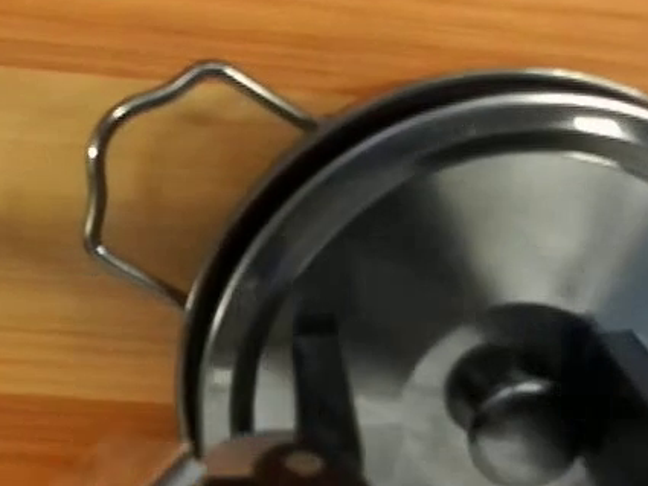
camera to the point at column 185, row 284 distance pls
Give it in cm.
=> 19.9 cm
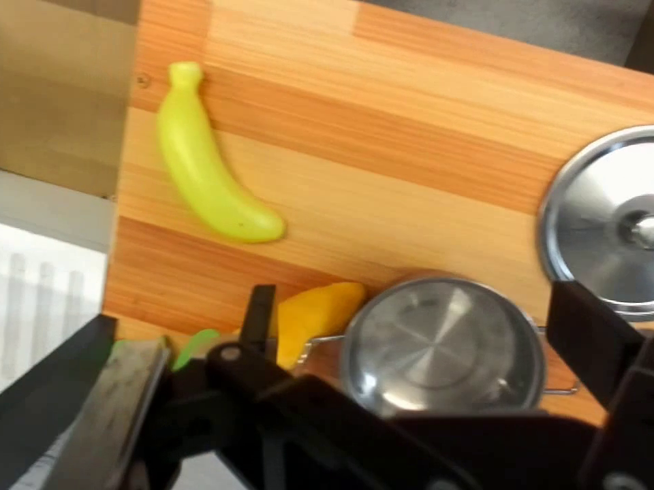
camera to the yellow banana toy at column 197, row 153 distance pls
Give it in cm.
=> 24.2 cm
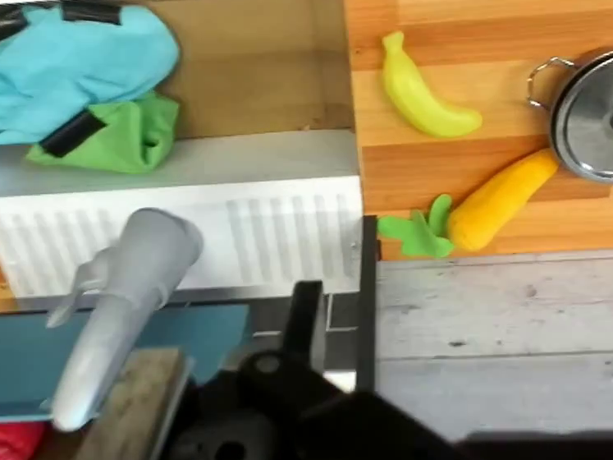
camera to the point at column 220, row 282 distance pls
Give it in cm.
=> 55.8 cm
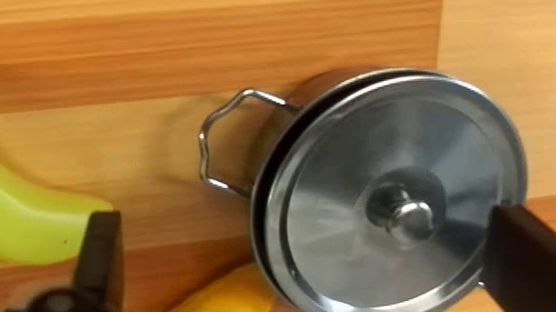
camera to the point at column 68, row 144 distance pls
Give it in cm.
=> 23.2 cm
